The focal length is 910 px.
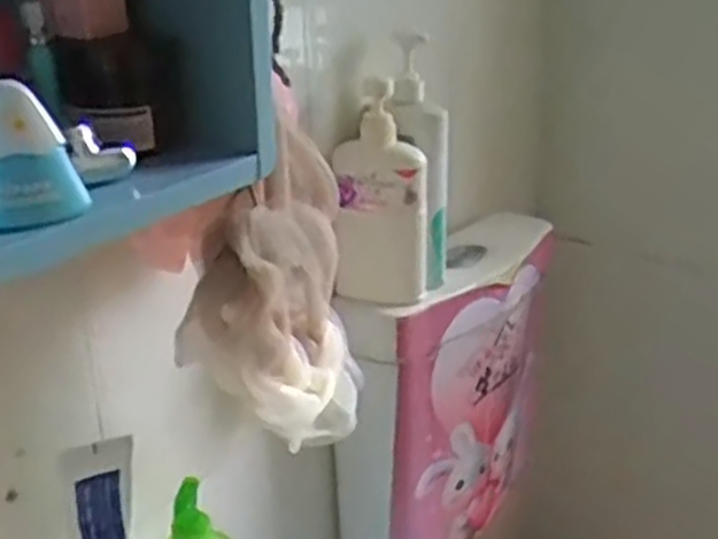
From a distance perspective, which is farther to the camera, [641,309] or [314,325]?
[641,309]

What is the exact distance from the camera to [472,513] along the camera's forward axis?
3.728 ft

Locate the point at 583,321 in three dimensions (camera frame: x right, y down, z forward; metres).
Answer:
(0.356, 0.082, 1.434)

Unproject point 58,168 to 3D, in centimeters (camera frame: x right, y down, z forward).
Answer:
(-15.6, -5.2, 47.5)

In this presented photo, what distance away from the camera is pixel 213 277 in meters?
0.642

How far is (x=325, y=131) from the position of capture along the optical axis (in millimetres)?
952

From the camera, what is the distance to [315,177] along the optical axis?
2.220 ft

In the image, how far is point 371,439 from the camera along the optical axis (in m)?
0.977

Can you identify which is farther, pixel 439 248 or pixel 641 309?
pixel 641 309

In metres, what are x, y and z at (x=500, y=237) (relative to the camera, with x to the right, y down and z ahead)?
(0.171, -0.039, 1.094)

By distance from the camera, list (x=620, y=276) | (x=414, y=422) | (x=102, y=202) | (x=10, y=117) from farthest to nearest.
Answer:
(x=620, y=276), (x=414, y=422), (x=102, y=202), (x=10, y=117)

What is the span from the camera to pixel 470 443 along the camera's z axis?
3.540ft

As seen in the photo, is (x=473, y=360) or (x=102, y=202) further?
(x=473, y=360)

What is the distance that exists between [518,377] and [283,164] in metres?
0.585

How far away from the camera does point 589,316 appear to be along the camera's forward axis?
4.694 feet

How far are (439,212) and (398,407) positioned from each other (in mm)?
213

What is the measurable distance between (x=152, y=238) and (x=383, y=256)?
29.8cm

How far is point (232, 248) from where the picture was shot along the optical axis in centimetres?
62.1

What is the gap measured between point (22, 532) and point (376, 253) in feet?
1.387

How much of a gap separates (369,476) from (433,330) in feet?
0.594

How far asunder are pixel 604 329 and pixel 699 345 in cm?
14.5

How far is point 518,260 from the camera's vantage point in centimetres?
103.3

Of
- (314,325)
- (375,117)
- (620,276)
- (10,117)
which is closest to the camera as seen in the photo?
(10,117)
